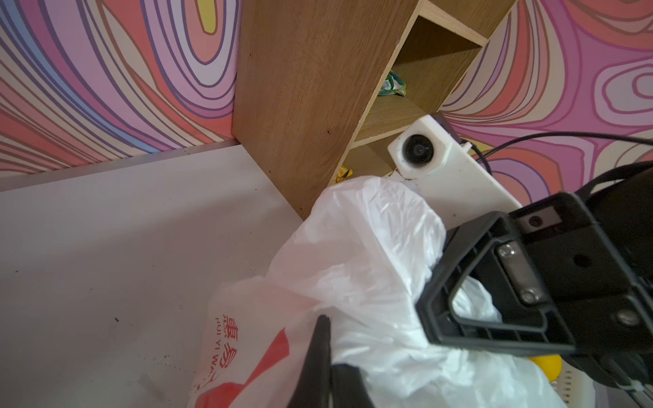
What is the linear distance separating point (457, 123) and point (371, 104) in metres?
0.415

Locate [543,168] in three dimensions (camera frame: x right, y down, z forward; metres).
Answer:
(0.459, -0.065, 0.487)

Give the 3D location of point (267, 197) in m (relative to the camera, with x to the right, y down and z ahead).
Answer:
(-0.113, -0.006, 0.424)

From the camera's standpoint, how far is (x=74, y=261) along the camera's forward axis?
0.261 metres

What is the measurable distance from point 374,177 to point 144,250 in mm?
323

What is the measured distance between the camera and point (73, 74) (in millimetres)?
285

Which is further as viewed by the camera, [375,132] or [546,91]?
[546,91]

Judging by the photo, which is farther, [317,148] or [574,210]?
[317,148]

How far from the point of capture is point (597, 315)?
0.328ft

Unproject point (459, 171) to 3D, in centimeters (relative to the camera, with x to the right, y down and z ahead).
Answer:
(8.7, -1.8, 15.3)

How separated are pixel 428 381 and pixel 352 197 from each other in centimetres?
7.2

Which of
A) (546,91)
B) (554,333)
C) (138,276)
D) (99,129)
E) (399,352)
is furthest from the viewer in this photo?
(546,91)

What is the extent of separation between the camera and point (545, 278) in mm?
120

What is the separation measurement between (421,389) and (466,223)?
0.276 feet

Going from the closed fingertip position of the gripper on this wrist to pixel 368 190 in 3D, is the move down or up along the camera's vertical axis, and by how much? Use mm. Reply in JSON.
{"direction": "up", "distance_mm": 56}

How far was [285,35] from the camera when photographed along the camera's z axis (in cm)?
31.3

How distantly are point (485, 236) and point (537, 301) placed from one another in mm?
35

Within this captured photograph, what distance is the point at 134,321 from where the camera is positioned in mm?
247

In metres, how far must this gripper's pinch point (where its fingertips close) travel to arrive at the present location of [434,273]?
0.052

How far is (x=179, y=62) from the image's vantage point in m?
0.353

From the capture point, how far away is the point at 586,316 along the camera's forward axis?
0.337ft

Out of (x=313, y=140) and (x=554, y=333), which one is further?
(x=313, y=140)

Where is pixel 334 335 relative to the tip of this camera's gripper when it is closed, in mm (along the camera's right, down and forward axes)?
(3, -7, -14)

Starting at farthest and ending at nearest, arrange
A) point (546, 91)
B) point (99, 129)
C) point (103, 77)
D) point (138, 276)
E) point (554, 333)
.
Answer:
point (546, 91) > point (99, 129) > point (103, 77) > point (138, 276) > point (554, 333)

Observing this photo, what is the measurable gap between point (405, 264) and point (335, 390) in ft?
0.172

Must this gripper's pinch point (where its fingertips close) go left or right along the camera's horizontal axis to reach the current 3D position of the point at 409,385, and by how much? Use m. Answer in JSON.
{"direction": "right", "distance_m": 0.028}

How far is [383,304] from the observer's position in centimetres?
8.6
